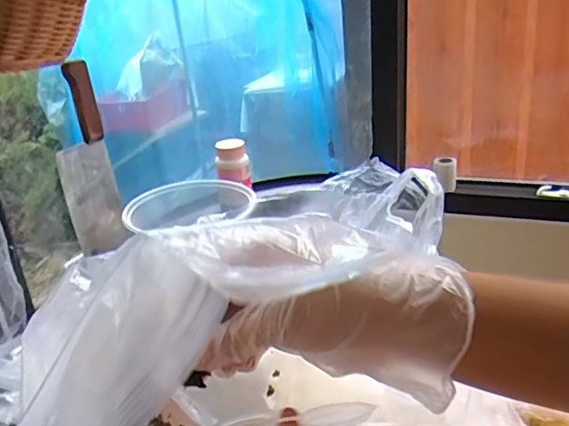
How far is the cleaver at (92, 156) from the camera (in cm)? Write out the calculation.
Opposite edges: (63, 63), (110, 250)
Real size ≈ 26.9 cm
Apparent size = √((110 - 63)² + (250 - 63)²) = 193 px
Focal length ≈ 550 px
Depth = focal length · real size / apparent size = 550 · 26.9 / 193 = 76.7 cm
